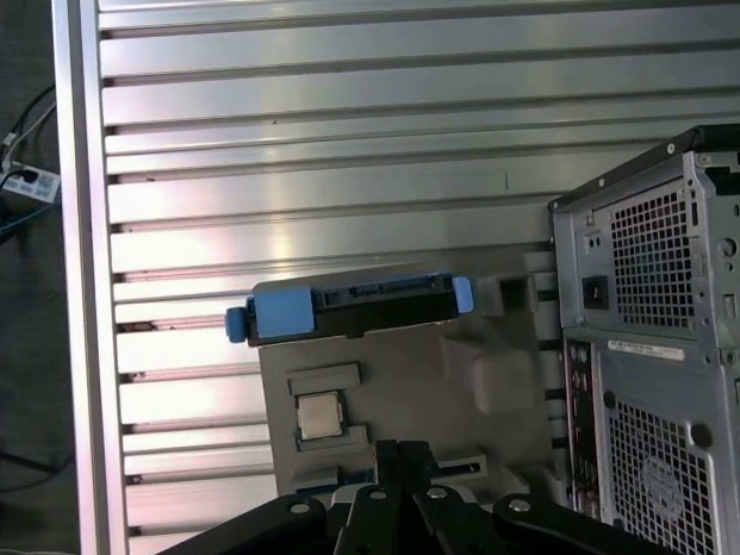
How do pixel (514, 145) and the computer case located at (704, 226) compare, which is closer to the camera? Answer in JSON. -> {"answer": "computer case located at (704, 226)"}
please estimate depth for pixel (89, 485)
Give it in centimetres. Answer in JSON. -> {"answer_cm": 36.5}
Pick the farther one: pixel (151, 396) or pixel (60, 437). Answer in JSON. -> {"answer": "pixel (60, 437)"}
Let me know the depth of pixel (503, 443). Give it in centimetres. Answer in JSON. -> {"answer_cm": 36.9}
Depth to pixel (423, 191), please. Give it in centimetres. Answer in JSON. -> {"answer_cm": 38.4}
